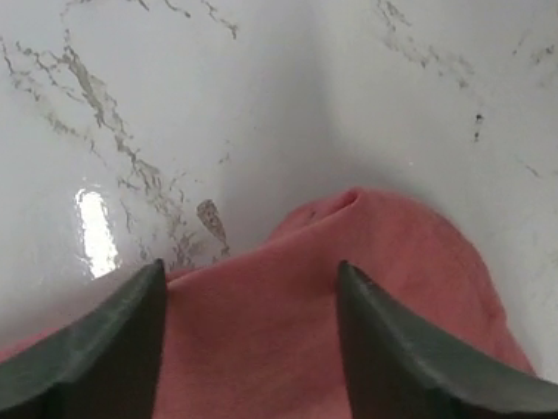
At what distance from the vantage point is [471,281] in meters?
0.18

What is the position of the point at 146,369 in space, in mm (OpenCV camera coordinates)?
(-28, 34, 121)

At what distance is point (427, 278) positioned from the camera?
0.17m

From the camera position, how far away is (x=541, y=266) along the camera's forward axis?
0.20 metres

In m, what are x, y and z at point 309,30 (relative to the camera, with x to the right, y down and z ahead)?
(0.010, -0.058, 0.185)

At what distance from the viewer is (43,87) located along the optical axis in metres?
0.19

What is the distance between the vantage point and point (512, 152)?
7.58 inches

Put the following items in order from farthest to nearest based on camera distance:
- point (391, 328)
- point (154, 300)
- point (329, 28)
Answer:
point (329, 28) → point (154, 300) → point (391, 328)

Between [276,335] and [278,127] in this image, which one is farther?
[278,127]

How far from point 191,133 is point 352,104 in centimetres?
5.4

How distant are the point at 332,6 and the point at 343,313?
0.329 feet

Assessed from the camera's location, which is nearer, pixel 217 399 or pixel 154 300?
pixel 154 300

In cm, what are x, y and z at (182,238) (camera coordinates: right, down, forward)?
(-3.3, 1.0, 19.6)

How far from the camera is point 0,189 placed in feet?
0.63

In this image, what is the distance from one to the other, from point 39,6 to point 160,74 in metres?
0.04

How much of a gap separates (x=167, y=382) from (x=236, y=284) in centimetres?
3.4

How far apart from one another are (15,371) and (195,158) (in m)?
0.12

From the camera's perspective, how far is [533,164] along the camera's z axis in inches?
7.61

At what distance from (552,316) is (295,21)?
0.13 metres

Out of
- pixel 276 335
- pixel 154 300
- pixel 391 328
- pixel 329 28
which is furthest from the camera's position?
pixel 329 28

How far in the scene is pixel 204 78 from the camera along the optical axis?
0.19 m

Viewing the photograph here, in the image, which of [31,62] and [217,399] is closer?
[217,399]

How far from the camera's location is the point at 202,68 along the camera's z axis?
187 mm
